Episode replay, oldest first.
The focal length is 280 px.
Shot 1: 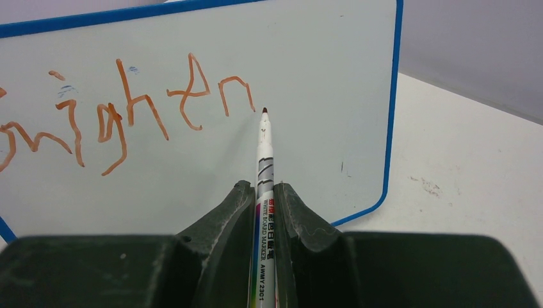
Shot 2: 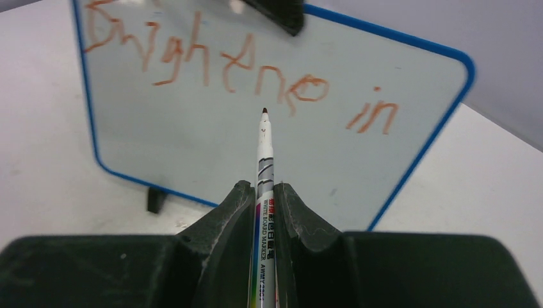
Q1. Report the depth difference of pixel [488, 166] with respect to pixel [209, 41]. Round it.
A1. About 21 cm

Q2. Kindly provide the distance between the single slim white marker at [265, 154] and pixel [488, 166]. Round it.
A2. About 43 cm

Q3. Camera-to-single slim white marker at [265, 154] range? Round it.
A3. About 15 cm

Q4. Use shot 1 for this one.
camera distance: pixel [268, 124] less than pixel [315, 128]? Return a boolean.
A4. True

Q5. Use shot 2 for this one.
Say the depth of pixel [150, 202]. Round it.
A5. About 30 cm

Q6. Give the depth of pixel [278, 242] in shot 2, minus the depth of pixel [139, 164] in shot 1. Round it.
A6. -8 cm

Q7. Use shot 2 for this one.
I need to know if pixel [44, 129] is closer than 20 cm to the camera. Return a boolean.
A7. False

